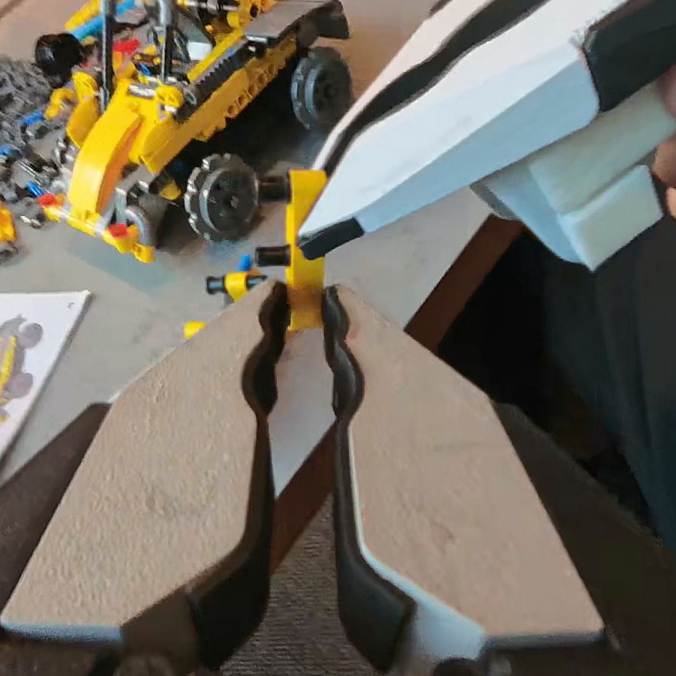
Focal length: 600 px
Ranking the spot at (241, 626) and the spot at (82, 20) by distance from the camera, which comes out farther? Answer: spot at (82, 20)
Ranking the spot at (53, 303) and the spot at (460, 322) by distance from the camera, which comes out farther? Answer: spot at (460, 322)
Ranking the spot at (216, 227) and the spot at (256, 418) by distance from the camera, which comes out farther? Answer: spot at (216, 227)
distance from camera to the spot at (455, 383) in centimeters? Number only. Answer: 10.1
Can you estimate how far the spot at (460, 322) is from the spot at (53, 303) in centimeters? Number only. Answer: 46.3
